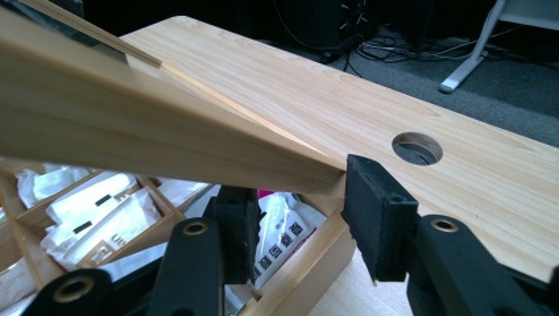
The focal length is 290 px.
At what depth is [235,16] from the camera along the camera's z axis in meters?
1.47

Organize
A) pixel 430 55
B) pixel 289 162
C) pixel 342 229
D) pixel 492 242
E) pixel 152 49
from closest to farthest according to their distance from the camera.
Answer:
1. pixel 289 162
2. pixel 342 229
3. pixel 492 242
4. pixel 152 49
5. pixel 430 55

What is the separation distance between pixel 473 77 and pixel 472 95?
0.19 m

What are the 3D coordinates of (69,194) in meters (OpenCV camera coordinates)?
(-0.135, 0.023, 0.183)

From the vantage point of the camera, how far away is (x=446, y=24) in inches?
65.78

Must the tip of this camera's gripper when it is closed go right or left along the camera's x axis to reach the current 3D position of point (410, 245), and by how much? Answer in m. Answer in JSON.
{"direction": "right", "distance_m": 0.024}

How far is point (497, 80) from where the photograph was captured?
58.61 inches

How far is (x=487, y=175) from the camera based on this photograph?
26.6 centimetres

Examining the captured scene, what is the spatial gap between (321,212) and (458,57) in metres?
1.89

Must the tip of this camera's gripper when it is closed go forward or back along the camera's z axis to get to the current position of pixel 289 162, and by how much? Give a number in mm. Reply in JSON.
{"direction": "back", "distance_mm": 32}

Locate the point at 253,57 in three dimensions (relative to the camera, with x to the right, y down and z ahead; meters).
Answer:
(-0.040, -0.159, 0.452)

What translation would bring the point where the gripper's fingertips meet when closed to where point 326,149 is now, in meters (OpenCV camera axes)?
(0.041, -0.015, 0.190)

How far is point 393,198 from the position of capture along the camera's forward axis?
7.2 cm

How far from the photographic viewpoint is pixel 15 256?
178 mm

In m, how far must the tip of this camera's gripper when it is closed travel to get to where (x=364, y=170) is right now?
0.03

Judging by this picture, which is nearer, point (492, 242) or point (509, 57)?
point (492, 242)

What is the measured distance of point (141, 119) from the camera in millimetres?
45

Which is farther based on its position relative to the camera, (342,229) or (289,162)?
(342,229)

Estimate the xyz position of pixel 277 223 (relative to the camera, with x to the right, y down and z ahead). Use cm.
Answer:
(-0.1, 4.0, 17.6)

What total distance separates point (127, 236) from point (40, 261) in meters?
0.04

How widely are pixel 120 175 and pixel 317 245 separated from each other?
0.14m

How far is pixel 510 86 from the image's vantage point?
1.45 meters

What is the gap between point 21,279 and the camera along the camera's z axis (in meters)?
0.17

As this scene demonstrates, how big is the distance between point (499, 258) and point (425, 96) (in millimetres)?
1396

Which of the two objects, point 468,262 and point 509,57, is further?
point 509,57

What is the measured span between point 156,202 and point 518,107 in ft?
5.50

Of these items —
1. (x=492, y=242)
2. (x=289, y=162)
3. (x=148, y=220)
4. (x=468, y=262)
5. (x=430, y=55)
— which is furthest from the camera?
(x=430, y=55)
